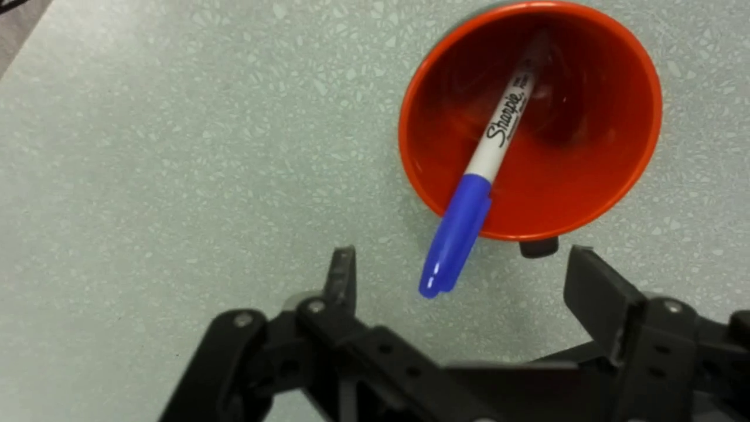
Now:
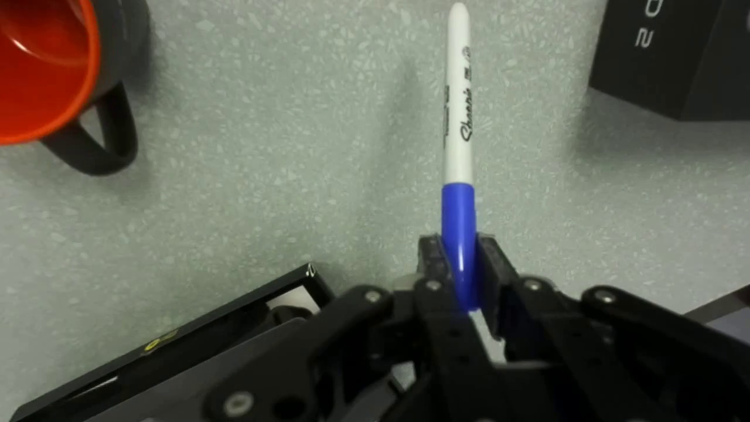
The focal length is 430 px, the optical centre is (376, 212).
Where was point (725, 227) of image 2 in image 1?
out of view
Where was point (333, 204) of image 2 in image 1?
[718, 255]
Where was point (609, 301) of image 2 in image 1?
on the gripper
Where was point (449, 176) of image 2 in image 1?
moved
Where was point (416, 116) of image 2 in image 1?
out of view
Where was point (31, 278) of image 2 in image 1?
[399, 314]
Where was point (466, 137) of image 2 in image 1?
moved
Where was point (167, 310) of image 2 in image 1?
[508, 350]
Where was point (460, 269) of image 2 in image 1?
on the gripper
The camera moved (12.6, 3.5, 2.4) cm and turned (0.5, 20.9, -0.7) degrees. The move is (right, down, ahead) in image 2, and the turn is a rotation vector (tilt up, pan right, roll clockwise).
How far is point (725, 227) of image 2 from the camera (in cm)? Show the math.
In image 1: out of view, so can't triangulate
Depth ≈ 34.6 cm
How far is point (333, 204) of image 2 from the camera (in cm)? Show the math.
In image 1: (718, 255)
Lens distortion: small
Without the rotation = (718, 255) rotated by (-0.5, -20.9, 0.7) degrees = (512, 253)
Shift in x = 512 - 333 = 179 px
Pixels from centre = 512 - 376 = 136 px
Depth = (focal length · move right - pixels from centre · move ahead) / shift = (430 · 12.6 - 136 · 2.4) / 179 = (5418 - 326.4) / 179 = 5091.6 / 179 = 28.4 cm
